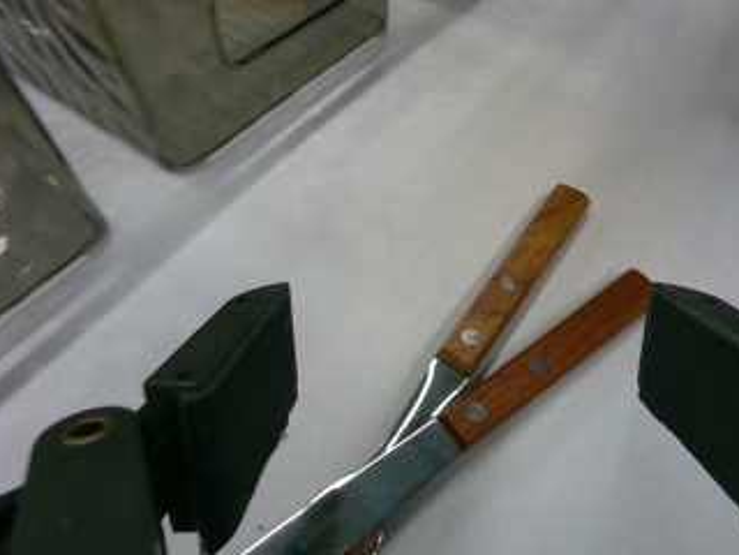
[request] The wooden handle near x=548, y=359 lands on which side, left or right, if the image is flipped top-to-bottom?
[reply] right
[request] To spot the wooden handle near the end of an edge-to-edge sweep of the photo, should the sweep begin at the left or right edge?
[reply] left
